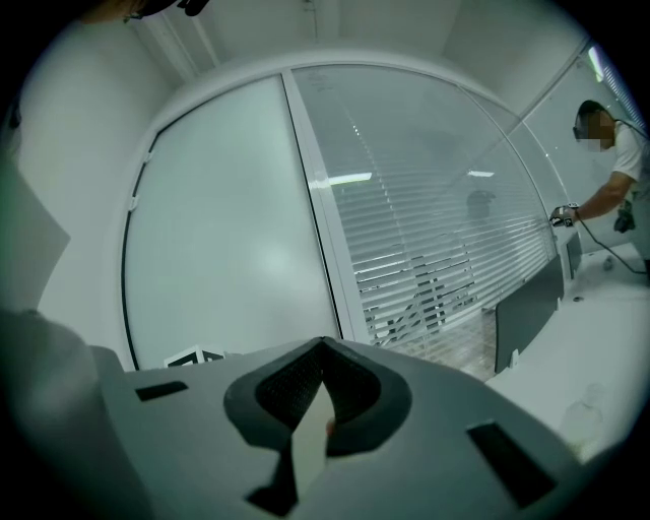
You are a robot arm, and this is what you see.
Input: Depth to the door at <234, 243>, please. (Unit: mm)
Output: 385 mm from the camera.
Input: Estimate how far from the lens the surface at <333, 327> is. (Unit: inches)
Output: Roughly 13.9 in.
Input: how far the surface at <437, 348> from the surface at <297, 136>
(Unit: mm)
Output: It comes to 745 mm.
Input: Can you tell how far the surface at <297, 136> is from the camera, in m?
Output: Somewhere near 0.405 m.
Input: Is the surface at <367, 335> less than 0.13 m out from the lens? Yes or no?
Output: No.
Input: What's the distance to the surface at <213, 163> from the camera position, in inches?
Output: 17.0 in or so.
